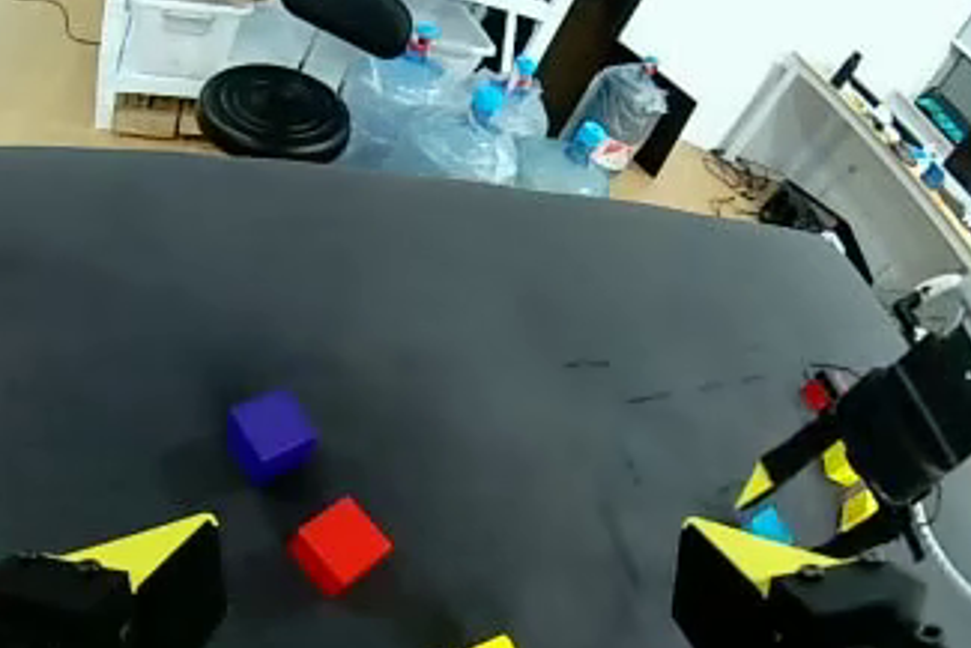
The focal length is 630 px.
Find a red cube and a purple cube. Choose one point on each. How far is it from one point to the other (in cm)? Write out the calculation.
Red cube: at (342, 544), depth ≈ 24.8 cm
Purple cube: at (270, 431), depth ≈ 27.0 cm
Gap across the image ≈ 5.6 cm
Depth gap = 27.0 - 24.8 = 2.2 cm
Straight-line distance = sqrt(gap across the image^2 + depth gap^2) = sqrt(5.6^2 + 2.2^2) = 6.0 cm
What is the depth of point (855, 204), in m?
2.727
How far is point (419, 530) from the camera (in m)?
0.297
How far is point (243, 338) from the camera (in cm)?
32.9
